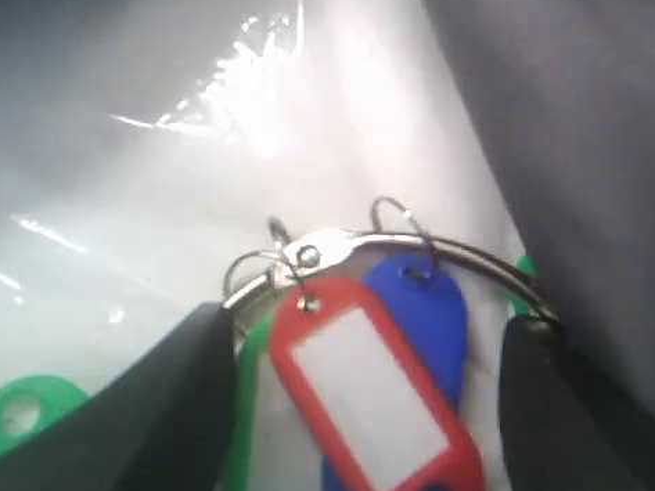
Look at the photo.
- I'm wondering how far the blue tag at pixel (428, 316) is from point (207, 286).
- 43 mm
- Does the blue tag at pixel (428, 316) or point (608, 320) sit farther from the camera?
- The blue tag at pixel (428, 316)
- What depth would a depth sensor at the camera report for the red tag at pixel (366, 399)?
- 117 mm
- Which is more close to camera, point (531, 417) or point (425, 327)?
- Point (531, 417)
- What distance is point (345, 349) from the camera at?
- 118 mm
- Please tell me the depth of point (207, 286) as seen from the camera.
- 136 mm
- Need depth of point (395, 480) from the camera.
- 114 mm
